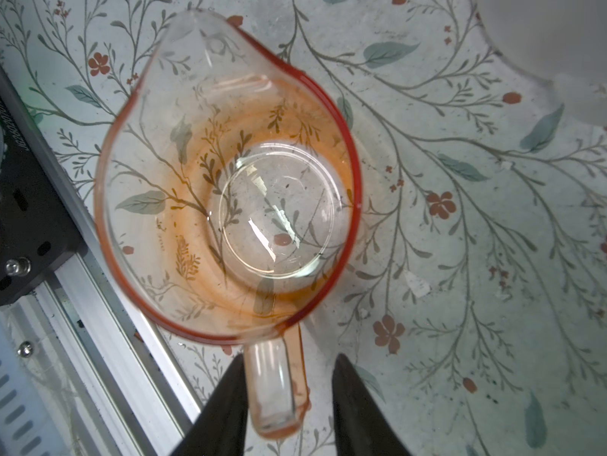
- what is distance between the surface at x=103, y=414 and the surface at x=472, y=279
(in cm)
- 23.7 cm.
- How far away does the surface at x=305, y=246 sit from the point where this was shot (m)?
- 0.151 m.
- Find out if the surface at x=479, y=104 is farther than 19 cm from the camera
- No.
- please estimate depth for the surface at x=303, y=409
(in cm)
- 14.8 cm.
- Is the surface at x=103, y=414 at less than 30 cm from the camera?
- Yes.
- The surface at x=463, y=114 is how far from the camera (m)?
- 0.147 m.
